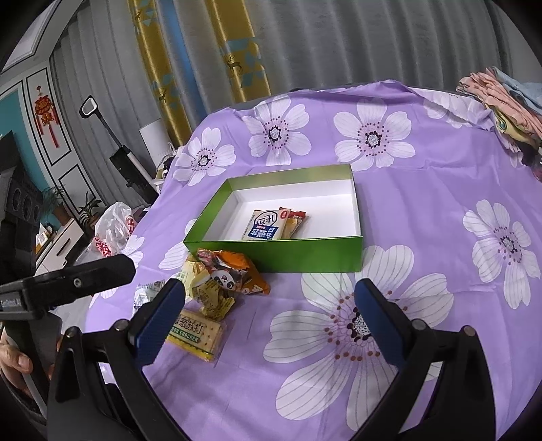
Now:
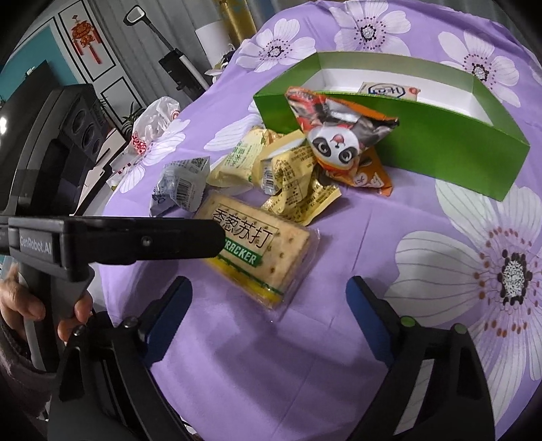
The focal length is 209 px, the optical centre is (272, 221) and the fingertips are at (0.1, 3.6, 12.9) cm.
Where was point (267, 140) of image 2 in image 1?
[195, 270]
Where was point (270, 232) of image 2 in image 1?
[202, 326]
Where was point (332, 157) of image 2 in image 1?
[224, 286]
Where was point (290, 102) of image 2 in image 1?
[199, 258]
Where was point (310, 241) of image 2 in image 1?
[221, 328]
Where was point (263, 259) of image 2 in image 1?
[201, 339]
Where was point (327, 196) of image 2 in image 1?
[229, 303]
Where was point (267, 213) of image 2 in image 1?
[200, 316]
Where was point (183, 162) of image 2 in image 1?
[149, 285]
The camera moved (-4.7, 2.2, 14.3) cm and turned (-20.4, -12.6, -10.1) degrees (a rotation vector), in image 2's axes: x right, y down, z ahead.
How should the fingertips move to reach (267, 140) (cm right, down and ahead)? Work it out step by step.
In image 1: (195, 270)
Lens distortion: too large to triangulate
Depth by eye ~ 18.9 cm
Right of the camera ~ -0.5 cm
Down from the camera ~ -7.8 cm
From the fingertips = (right, down, depth) - fingertips = (-0.5, -7.8, 18.9) - (0.1, 3.6, 12.9) = (-0.6, -11.4, 6.0) cm
Between the fingers? no
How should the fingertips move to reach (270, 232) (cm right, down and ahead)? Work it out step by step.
In image 1: (202, 326)
Lens distortion: too large to triangulate
Depth by eye ~ 13.7 cm
Right of the camera = (x - centre x) * depth / focal length = (270 - 272) * 13.7 / 209 = -0.1 cm
Down from the camera = (y - centre y) * depth / focal length = (232 - 221) * 13.7 / 209 = 0.7 cm
From the fingertips = (right, down, depth) - fingertips = (-0.1, 0.7, 13.7) - (0.1, 3.6, 12.9) = (-0.2, -2.9, 0.8) cm
Between the fingers? no
